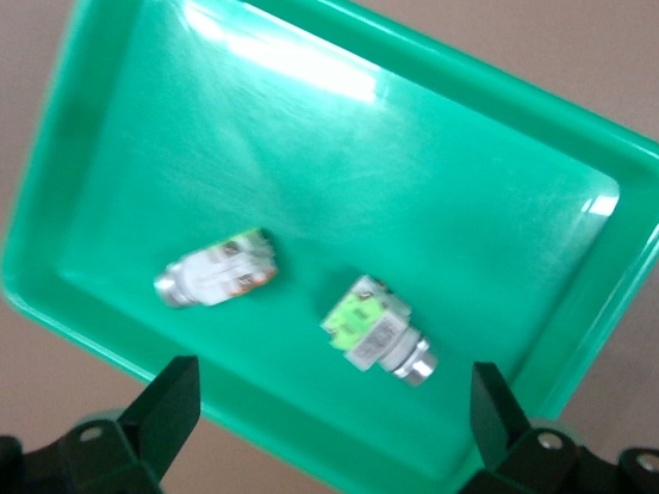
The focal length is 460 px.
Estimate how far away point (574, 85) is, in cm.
24.4
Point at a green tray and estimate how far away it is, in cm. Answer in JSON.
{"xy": [551, 124], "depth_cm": 23.5}
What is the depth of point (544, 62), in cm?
24.5
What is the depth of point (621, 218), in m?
0.24
